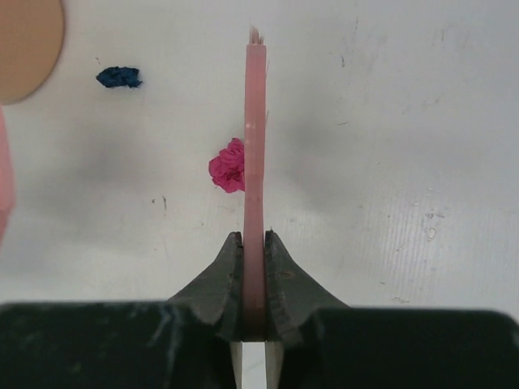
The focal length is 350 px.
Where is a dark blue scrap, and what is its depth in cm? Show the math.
Location: (118, 77)
Edges: (96, 77), (139, 77)
Apparent size = 139 − 96 = 43 px
Actual size ≈ 5.7 cm
Distance from the camera = focal length × actual size ÷ apparent size = 350 × 5.7 ÷ 43 = 46.4 cm
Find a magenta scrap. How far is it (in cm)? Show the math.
Location: (229, 166)
Edges: (226, 146), (226, 192)
Apparent size = 192 − 146 = 46 px
Actual size ≈ 5.1 cm
Distance from the camera = focal length × actual size ÷ apparent size = 350 × 5.1 ÷ 46 = 38.8 cm
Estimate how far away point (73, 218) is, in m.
0.470
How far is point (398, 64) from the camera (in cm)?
36.2
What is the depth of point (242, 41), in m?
0.406
